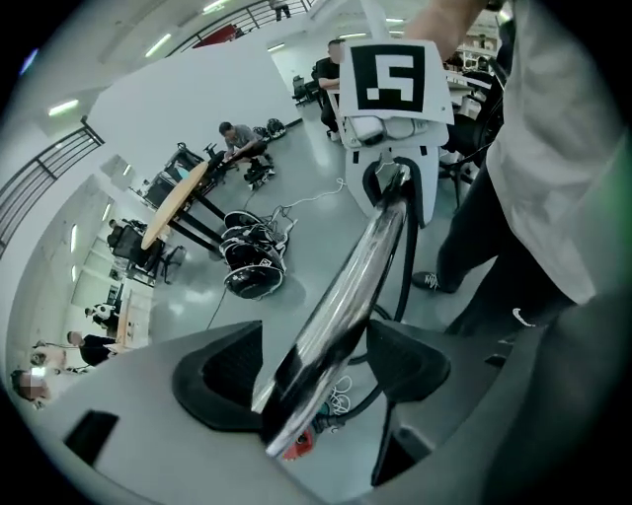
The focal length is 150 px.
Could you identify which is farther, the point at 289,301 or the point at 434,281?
the point at 289,301

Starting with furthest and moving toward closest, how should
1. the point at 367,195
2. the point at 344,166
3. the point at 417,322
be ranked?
the point at 344,166
the point at 417,322
the point at 367,195

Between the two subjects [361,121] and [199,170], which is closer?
[361,121]

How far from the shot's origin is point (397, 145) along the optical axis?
4.60 inches

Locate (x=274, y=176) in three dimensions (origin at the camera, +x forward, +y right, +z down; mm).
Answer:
(1940, -590, -1052)

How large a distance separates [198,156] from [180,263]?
2.14 m

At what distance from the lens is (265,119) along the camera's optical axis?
2.60 metres

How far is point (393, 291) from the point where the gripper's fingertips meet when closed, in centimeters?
87.8

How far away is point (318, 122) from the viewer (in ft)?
8.32

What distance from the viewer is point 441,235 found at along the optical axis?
2.785ft

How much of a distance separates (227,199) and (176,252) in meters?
1.32

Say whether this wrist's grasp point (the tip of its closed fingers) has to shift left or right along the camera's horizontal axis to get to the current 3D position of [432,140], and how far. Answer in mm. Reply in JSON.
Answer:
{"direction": "right", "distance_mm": 101}

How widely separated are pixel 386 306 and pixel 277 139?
357.9cm

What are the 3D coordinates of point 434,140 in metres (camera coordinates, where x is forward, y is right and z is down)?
(0.098, 0.110, -0.103)

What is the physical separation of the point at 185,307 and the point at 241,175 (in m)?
2.35

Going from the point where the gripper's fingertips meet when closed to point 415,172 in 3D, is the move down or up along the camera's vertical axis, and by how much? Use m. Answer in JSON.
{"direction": "up", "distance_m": 0.137}

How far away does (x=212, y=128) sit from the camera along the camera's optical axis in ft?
7.42

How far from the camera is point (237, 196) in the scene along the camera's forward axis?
205.3cm

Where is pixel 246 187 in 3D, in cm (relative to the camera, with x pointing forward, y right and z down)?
(207.9, -106.8, -96.4)

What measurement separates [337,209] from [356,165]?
115.0 centimetres

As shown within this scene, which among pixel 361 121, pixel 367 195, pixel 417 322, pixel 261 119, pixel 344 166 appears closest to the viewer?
pixel 361 121

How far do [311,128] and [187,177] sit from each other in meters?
2.45

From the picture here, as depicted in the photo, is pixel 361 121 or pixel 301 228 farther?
pixel 301 228

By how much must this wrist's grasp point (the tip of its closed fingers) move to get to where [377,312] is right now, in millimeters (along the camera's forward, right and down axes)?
(698, 357, 313)

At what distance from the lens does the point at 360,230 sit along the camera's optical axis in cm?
109.6

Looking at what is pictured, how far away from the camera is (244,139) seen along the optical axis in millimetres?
1745

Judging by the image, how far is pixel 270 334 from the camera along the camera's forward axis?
0.96 m
